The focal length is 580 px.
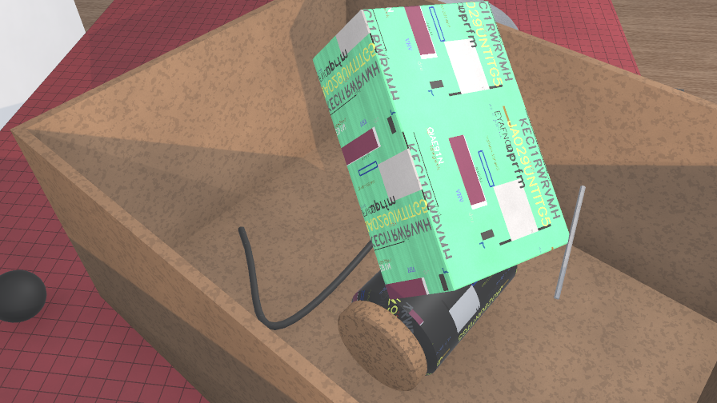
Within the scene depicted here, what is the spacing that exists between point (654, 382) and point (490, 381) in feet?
0.378

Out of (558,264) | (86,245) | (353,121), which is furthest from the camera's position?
(558,264)

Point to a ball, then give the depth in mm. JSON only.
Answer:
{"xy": [21, 296], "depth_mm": 431}

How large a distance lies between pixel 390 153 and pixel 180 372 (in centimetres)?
22.7

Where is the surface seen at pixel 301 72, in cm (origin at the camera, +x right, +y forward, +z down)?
(-5.1, 52.1, -11.5)

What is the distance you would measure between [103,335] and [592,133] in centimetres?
39.6

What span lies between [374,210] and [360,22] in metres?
0.109

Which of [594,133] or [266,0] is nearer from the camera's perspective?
[594,133]

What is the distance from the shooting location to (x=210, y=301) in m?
0.267

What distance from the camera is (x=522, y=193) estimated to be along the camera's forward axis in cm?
34.7

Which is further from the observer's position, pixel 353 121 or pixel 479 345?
pixel 479 345

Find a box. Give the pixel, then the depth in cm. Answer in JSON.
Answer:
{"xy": [438, 145], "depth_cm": 32.3}

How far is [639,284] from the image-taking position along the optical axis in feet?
1.553

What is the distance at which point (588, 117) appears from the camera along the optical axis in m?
0.423

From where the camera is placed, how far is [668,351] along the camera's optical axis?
1.413ft

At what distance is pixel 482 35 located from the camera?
360 millimetres

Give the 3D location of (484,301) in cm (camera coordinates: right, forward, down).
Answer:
(8.7, 40.6, 7.0)

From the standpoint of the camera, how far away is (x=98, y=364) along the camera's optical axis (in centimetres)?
42.8

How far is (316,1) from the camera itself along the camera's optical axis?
49.3 cm
